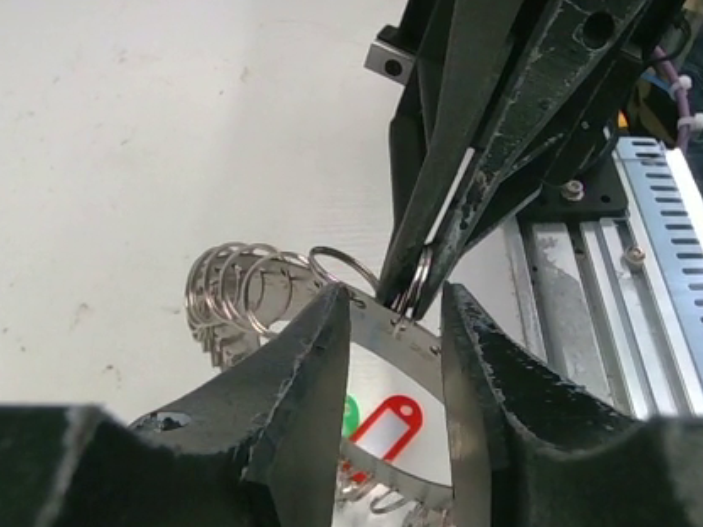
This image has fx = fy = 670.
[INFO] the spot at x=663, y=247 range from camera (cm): 38.7
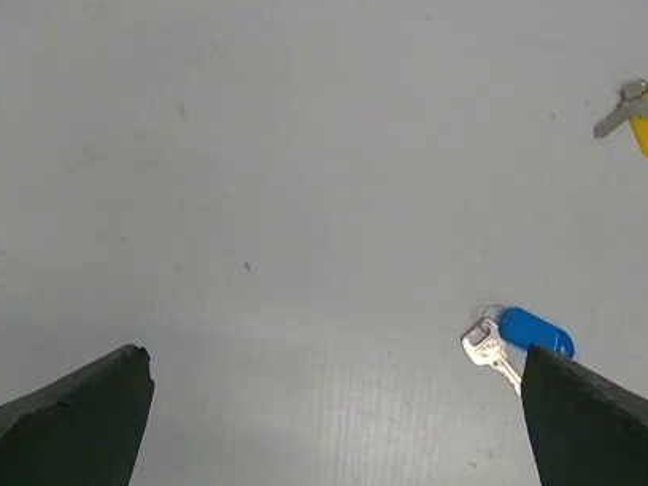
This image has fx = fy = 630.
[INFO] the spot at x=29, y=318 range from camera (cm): 30.4
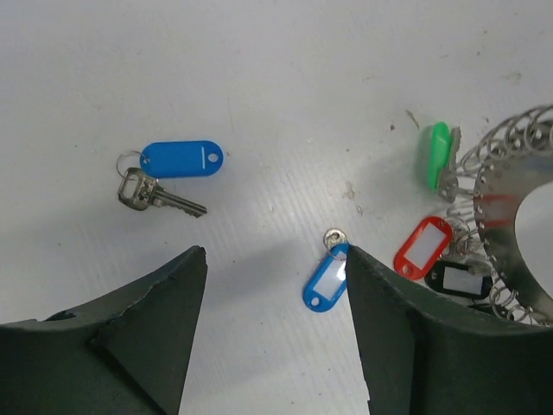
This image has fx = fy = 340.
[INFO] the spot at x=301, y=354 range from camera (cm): 21.4
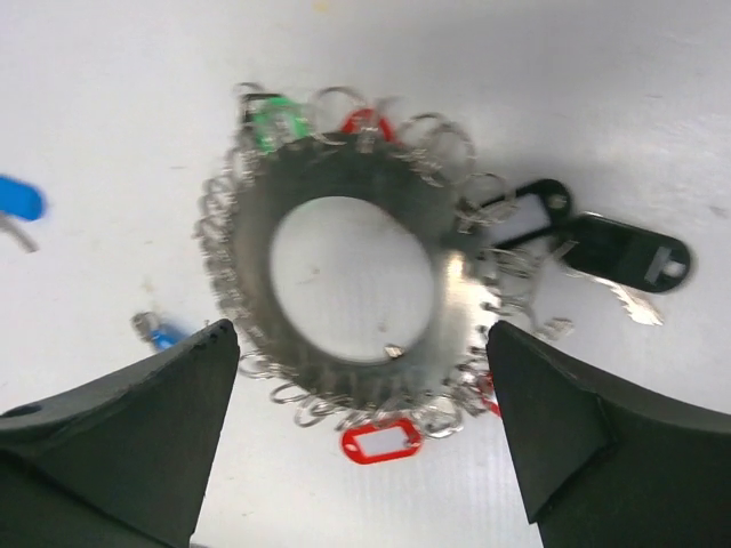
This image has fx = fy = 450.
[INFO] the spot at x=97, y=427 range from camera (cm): 7.1
